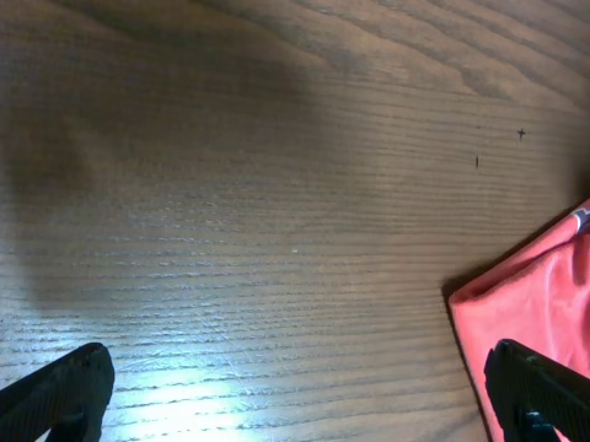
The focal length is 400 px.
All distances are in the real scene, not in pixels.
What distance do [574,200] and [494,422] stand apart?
149mm

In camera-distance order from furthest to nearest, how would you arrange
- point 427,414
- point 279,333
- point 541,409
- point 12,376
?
point 427,414 > point 279,333 > point 12,376 > point 541,409

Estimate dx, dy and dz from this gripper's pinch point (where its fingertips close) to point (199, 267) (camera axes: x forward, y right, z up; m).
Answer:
(0.071, -0.040, 0.015)

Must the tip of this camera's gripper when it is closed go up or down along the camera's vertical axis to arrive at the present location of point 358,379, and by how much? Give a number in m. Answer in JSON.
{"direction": "down", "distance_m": 0.046}

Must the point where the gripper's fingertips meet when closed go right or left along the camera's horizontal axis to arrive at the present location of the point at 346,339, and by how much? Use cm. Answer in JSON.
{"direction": "right", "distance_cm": 2.5}

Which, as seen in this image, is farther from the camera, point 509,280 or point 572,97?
point 572,97

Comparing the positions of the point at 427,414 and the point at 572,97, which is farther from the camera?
the point at 572,97

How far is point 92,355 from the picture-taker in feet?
0.288

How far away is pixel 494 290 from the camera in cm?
22.1

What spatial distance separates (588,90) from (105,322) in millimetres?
306

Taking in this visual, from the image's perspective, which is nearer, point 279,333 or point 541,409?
point 541,409

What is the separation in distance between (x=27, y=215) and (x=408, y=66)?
0.586 ft

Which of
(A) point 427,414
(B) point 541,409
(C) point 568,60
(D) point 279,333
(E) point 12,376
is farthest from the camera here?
(C) point 568,60

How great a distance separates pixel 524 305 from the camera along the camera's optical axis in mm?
230

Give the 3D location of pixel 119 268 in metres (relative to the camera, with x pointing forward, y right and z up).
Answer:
(0.155, -0.068, -0.018)

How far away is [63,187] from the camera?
14.5 cm

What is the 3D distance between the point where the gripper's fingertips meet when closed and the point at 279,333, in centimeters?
8.9

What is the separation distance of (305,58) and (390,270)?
0.110m

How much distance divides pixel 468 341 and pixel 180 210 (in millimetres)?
172

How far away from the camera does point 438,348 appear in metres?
0.219

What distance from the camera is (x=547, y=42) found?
9.24 inches

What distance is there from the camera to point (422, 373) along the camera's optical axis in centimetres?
21.6

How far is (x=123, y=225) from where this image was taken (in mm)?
154

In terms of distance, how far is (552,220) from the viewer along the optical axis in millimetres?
248

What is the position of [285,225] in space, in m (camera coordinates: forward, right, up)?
(0.179, -0.004, -0.002)

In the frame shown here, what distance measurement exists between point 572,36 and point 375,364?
23.2 centimetres

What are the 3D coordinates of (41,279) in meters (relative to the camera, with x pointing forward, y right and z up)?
(0.145, -0.092, -0.021)
